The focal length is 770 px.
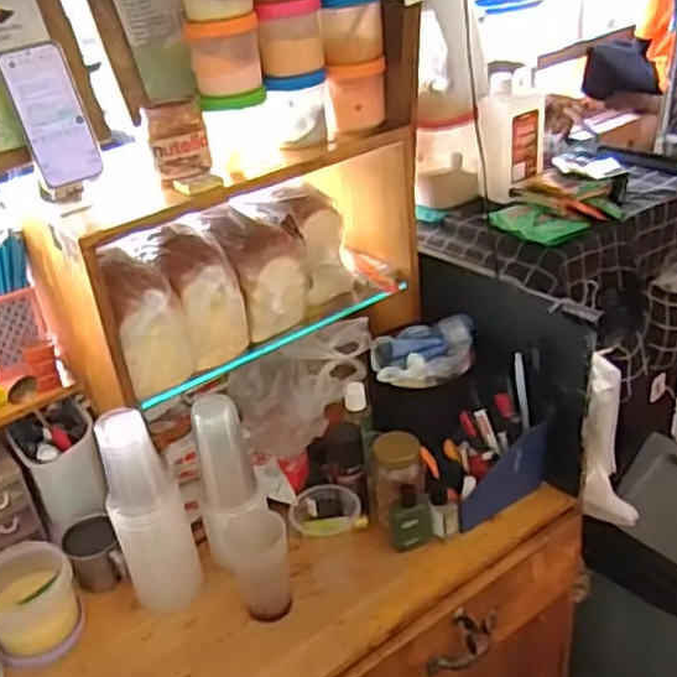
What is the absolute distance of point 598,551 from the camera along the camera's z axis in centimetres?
149.8

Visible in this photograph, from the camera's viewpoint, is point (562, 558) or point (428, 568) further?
point (562, 558)

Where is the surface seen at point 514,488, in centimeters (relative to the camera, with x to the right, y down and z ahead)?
(25.2, 21.6, 113.1)

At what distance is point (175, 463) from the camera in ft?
3.57

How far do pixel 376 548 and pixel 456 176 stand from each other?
658mm

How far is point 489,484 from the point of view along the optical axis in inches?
43.19

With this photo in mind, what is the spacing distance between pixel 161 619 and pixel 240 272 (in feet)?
1.56

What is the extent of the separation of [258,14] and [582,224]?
1.990 feet

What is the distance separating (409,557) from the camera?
3.516 feet

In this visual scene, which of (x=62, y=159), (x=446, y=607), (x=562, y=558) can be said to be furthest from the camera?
(x=562, y=558)

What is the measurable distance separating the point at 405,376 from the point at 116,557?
46.5 cm

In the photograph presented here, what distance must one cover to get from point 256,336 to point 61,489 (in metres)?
0.37

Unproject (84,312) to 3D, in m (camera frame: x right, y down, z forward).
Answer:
(-0.317, -0.032, 0.947)

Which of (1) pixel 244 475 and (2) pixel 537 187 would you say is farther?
(2) pixel 537 187

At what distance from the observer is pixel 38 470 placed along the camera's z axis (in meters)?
1.09

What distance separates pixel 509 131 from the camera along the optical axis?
1.28 metres

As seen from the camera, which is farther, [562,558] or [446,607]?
[562,558]

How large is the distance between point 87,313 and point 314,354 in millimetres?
350

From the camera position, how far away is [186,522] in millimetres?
1032

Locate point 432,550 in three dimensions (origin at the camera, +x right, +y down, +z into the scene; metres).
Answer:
(0.129, 0.293, 1.078)

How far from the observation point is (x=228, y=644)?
3.177ft

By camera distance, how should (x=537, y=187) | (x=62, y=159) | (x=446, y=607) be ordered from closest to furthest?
(x=62, y=159) < (x=446, y=607) < (x=537, y=187)

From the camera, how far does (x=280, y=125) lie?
104.3cm
